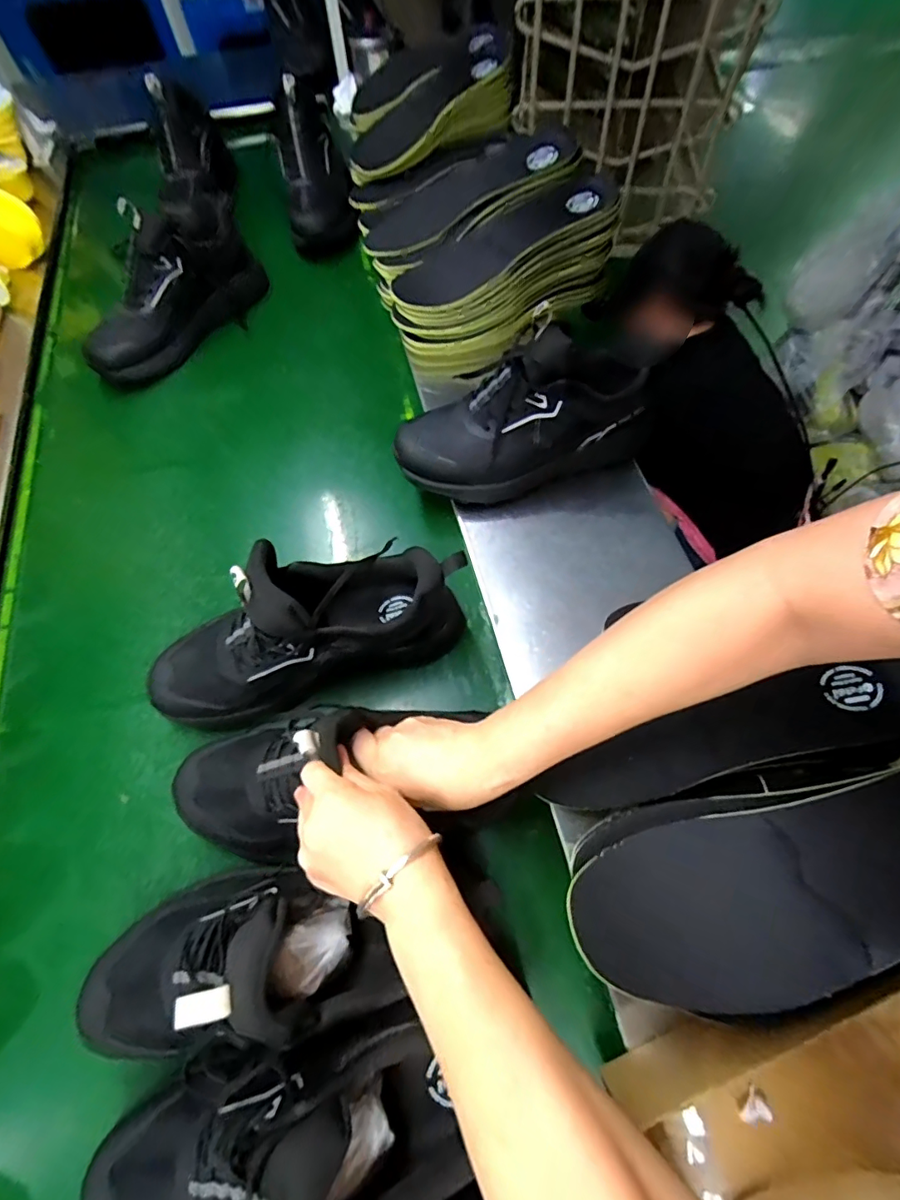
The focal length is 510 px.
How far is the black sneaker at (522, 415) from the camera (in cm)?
57.7
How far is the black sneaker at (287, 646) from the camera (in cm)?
50.5
